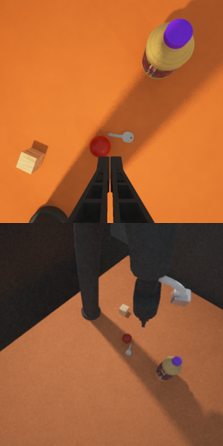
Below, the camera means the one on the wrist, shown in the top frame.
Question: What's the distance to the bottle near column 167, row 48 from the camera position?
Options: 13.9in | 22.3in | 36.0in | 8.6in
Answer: 8.6in

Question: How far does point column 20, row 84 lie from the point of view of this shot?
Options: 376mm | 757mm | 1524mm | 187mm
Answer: 376mm

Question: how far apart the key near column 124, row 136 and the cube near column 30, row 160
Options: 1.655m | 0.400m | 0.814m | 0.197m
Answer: 0.197m

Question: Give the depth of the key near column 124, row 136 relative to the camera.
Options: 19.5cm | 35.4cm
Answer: 35.4cm

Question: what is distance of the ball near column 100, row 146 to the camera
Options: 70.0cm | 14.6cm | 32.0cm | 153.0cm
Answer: 32.0cm

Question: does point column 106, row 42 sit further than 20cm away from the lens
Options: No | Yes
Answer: Yes

